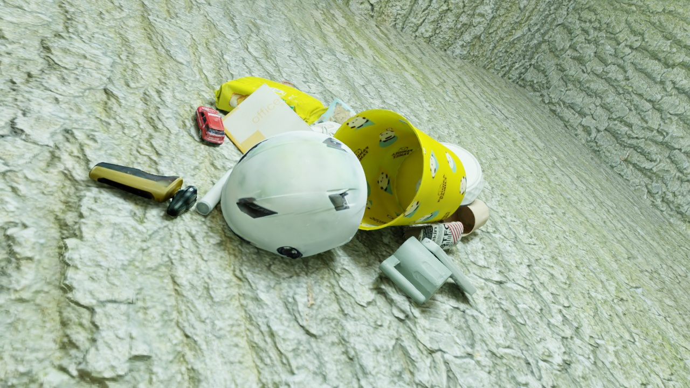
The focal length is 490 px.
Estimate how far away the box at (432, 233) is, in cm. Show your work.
Edge pixels: (405, 234), (463, 229)
Physical size ≈ 13.0 cm
Size in pixels = sqrt((463 - 405)^2 + (234 - 229)^2) = 58 px
Depth = focal length * physical size / size in pixels = 490 * 13.0 / 58 = 109.8 cm
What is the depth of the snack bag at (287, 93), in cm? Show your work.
Edge pixels: (215, 91), (327, 108)
Physical size ≈ 27.5 cm
Size in pixels = sqrt((327 - 215)^2 + (108 - 91)^2) = 113 px
Depth = focal length * physical size / size in pixels = 490 * 27.5 / 113 = 119.2 cm
